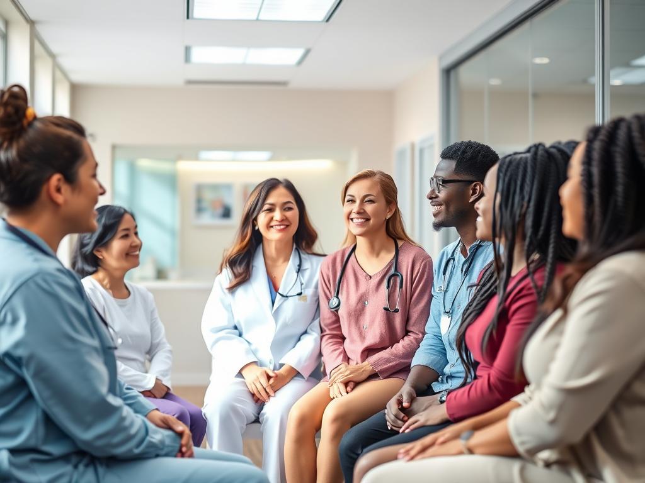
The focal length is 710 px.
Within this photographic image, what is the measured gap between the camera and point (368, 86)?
7.50 metres

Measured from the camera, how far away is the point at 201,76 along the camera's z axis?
23.0 feet

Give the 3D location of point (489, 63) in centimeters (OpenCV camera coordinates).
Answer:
(133, -142, 563)

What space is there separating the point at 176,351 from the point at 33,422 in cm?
575

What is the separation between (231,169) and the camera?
26.3 feet

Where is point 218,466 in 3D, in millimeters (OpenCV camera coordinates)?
(-273, 590, 1853)

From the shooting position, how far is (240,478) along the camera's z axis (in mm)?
1839

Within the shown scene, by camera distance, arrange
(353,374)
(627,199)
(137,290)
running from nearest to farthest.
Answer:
(627,199) → (353,374) → (137,290)

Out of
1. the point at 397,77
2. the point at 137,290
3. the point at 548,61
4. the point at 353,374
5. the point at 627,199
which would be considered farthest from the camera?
the point at 397,77

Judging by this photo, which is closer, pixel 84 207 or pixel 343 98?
pixel 84 207

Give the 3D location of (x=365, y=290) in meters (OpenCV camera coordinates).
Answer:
(0.19, 0.22, 3.08)

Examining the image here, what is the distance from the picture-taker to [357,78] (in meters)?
7.14

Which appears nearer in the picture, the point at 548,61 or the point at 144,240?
the point at 548,61

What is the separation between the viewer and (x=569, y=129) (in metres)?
4.57

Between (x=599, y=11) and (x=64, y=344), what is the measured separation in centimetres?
354

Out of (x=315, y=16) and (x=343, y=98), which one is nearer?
(x=315, y=16)

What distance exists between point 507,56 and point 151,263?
168 inches

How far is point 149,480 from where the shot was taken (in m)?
1.76

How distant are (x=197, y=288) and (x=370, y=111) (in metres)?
2.67

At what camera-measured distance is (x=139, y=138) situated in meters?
7.40

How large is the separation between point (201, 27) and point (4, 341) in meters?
4.19

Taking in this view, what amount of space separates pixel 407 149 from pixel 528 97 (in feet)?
7.30

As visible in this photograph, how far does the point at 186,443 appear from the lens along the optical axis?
6.57 feet
